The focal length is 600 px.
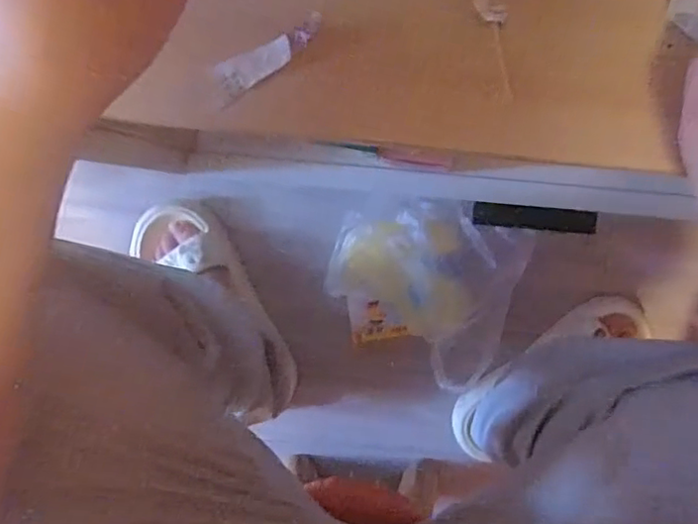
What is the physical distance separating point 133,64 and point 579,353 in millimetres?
493

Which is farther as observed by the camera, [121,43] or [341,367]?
[341,367]

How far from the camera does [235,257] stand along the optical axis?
76.1 cm

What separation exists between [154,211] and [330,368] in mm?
282

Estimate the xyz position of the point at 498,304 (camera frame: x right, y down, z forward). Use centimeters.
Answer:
(17.6, 5.0, 69.1)

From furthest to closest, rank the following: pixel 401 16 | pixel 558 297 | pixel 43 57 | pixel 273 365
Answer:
pixel 558 297
pixel 273 365
pixel 401 16
pixel 43 57

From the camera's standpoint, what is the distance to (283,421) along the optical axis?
30.63 inches

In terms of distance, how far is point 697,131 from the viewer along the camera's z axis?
0.239m

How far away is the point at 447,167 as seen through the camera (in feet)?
1.337

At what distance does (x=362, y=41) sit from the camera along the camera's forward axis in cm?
29.3

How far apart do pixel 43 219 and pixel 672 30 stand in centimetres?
29.4

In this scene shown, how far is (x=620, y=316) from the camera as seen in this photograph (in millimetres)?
706

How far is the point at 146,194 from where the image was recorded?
0.759 metres

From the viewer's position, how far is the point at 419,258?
67.7 centimetres

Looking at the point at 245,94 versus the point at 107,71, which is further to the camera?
the point at 245,94

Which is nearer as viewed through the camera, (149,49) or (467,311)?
(149,49)

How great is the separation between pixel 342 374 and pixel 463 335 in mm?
176

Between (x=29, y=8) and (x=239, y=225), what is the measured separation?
0.556 meters

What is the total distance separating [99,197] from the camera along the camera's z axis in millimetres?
733

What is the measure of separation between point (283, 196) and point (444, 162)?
38.7 cm

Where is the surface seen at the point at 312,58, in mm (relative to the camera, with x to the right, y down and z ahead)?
(-16, -96, 293)

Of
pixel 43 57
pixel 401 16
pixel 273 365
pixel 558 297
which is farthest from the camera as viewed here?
pixel 558 297

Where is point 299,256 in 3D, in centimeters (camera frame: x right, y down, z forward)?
(-6.0, -0.7, 77.4)
